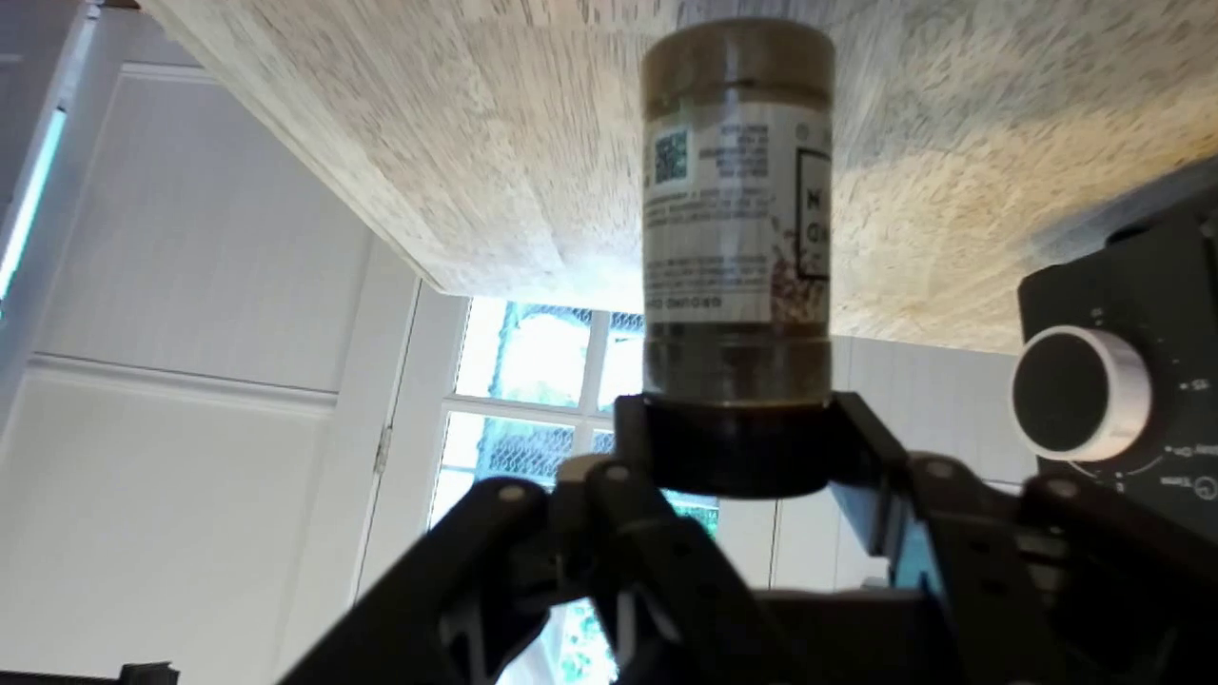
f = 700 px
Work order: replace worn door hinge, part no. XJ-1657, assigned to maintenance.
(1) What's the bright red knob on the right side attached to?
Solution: The knob isn't red; it's black with a white or silver rim, and it's on a black appliance panel.
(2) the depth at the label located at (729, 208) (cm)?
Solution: 14.6 centimeters
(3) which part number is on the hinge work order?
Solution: The part number on the hinge work order is XJ-1657.
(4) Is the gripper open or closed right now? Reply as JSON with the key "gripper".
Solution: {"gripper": "closed"}
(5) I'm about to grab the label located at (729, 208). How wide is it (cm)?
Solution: 4.1 centimeters
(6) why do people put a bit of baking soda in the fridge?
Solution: It helps absorb and neutralize unpleasant odors.
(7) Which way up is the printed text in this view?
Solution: Upside down
